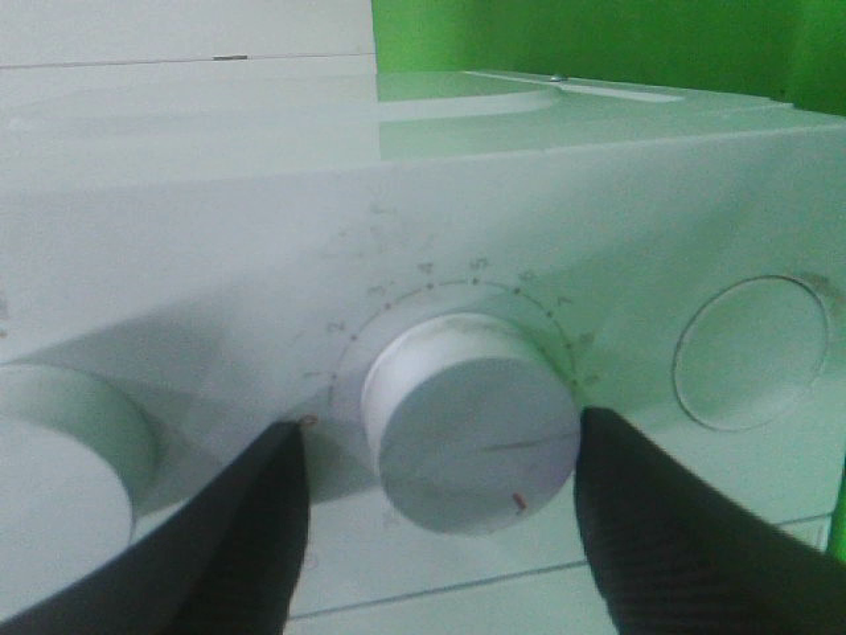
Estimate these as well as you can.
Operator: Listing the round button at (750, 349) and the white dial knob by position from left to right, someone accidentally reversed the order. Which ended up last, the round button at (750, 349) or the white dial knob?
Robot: the white dial knob
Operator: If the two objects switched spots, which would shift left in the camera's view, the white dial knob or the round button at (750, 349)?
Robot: the round button
